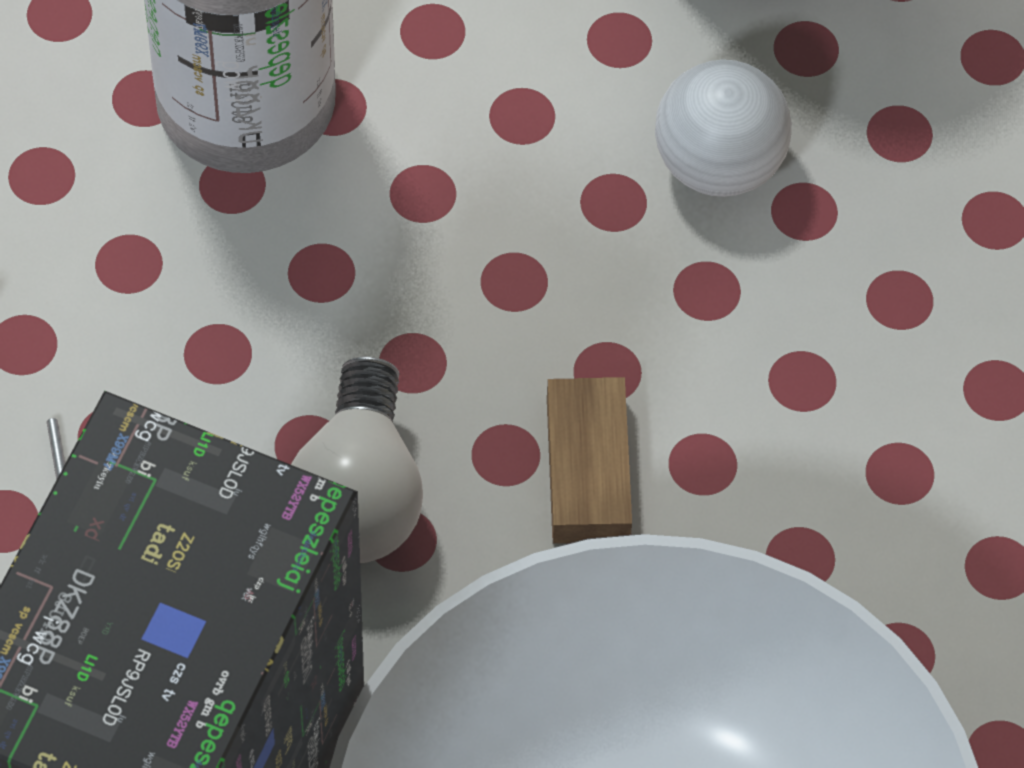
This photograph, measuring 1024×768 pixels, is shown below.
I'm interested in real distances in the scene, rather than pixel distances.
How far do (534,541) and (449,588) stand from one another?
28mm

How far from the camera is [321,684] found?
1016 millimetres

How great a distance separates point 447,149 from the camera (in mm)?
1207

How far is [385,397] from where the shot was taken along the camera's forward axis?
114.2 centimetres

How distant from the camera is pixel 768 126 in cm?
117.4

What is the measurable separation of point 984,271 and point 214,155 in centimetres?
22.8

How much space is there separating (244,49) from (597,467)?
15.3cm

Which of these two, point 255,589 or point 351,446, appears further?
point 351,446

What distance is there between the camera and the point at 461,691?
1.09 meters

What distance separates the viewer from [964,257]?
1194 mm

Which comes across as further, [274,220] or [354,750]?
[274,220]

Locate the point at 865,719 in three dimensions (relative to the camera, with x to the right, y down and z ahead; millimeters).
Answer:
(95, 90, 1092)

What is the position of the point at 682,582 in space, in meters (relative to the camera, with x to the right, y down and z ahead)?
(0.046, 0.053, 1.096)

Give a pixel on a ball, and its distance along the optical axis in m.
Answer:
[723,128], 1.169 m

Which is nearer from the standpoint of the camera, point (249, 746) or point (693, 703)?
point (249, 746)

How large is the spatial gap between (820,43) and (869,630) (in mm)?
224

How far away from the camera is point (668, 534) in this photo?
1152 millimetres

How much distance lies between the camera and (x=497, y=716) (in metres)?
1.10
